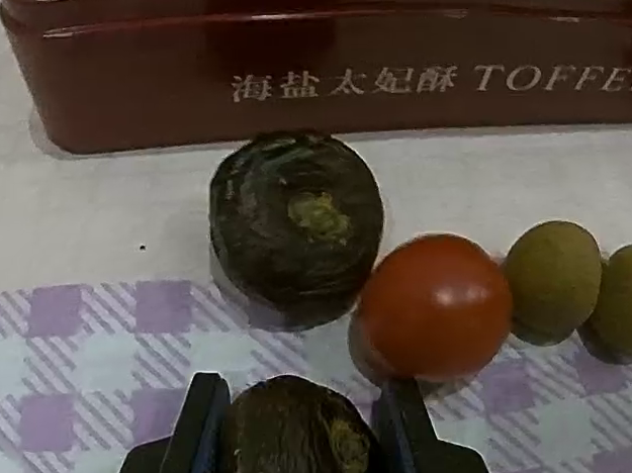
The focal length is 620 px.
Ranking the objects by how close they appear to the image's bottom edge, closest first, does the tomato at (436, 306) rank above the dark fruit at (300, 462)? no
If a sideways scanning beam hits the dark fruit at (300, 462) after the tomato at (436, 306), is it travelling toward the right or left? left
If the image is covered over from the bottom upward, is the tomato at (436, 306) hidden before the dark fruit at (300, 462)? no
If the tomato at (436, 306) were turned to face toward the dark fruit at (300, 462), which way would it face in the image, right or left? left
